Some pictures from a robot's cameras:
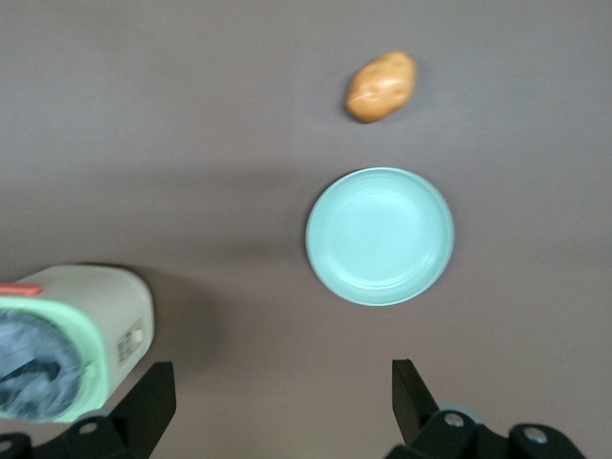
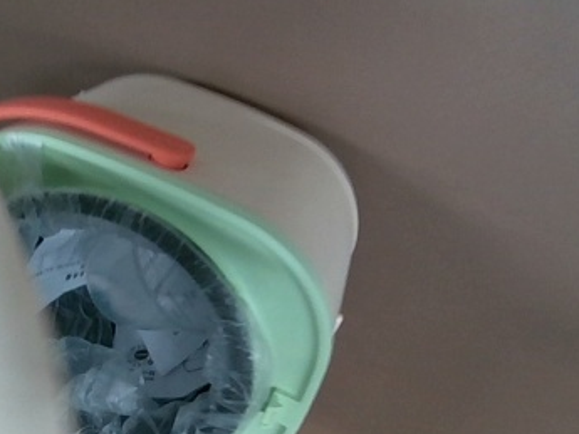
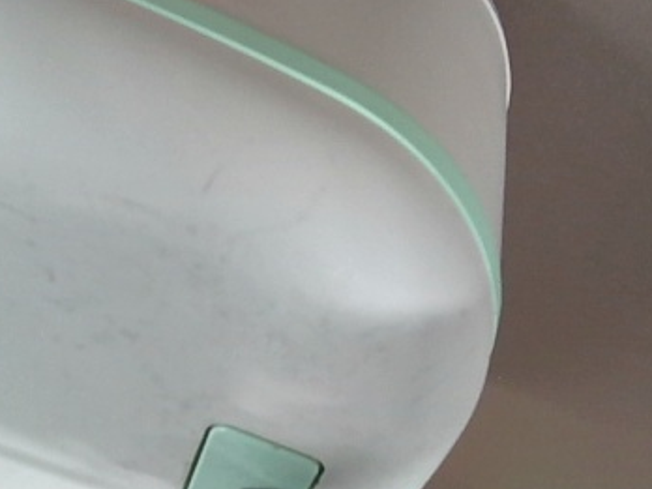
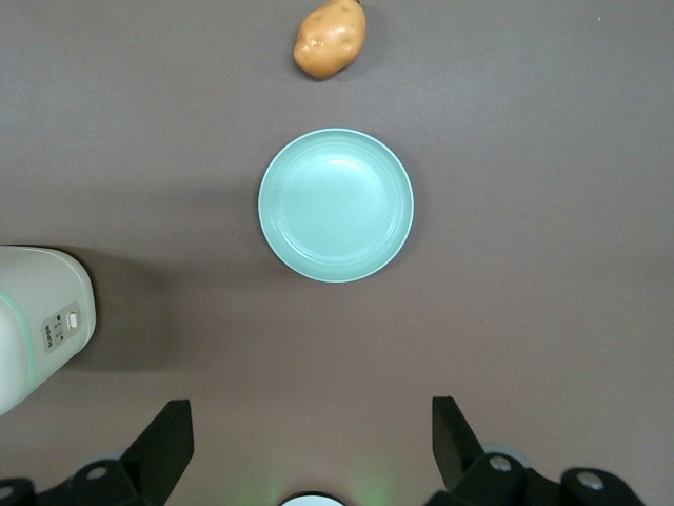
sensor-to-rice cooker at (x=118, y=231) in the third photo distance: 12.5 centimeters
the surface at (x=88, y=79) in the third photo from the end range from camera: 41.4 centimeters
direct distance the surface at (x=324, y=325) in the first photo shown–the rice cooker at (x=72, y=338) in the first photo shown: 33.5 centimeters
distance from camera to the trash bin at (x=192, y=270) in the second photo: 25.7 centimeters
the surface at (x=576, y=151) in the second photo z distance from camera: 37.0 centimeters
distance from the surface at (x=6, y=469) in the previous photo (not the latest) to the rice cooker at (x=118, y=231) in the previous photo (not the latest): 8.9 centimeters
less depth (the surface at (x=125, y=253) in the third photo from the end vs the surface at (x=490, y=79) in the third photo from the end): The surface at (x=125, y=253) in the third photo from the end
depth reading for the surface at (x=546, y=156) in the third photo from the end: 37.5 centimeters
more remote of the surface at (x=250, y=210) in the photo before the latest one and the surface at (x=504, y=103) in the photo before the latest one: The surface at (x=504, y=103) in the photo before the latest one
